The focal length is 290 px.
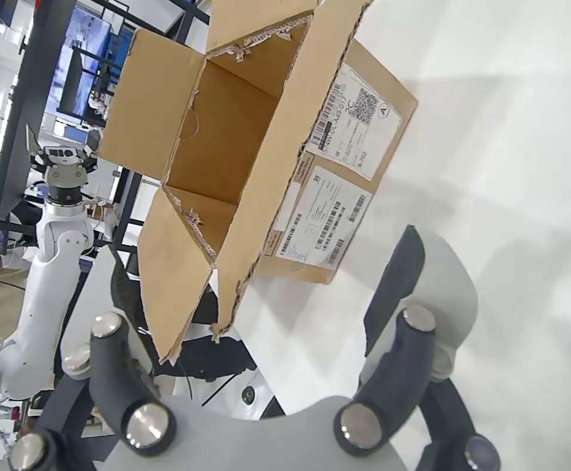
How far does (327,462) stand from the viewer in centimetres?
5.4

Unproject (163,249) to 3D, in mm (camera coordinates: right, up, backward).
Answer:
(-163, -22, -379)

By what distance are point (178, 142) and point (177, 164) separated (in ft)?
0.125

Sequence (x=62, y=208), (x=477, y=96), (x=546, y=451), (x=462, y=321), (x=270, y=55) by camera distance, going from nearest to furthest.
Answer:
(x=462, y=321)
(x=546, y=451)
(x=477, y=96)
(x=270, y=55)
(x=62, y=208)

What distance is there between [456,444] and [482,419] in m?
0.213

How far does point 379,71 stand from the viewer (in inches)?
9.91

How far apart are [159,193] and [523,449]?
51.3 cm

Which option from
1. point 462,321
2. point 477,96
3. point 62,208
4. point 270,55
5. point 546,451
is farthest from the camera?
point 62,208

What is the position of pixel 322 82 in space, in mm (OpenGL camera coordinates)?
(18, 74, -136)

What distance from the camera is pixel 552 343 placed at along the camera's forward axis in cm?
20.3

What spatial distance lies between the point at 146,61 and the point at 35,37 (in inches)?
18.58

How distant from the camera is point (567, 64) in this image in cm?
21.0

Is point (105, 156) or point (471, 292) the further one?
point (105, 156)

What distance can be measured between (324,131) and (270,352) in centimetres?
33.3

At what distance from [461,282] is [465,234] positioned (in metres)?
0.205

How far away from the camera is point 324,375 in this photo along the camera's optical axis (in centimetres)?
35.6

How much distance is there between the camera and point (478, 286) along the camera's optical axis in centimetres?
24.6

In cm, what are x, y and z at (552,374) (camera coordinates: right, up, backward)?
(18.4, -9.7, -20.0)

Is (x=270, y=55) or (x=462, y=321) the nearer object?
(x=462, y=321)

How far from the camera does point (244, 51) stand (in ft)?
1.169

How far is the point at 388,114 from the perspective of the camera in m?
0.284

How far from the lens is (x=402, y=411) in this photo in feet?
0.220

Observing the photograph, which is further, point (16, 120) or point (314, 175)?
point (16, 120)
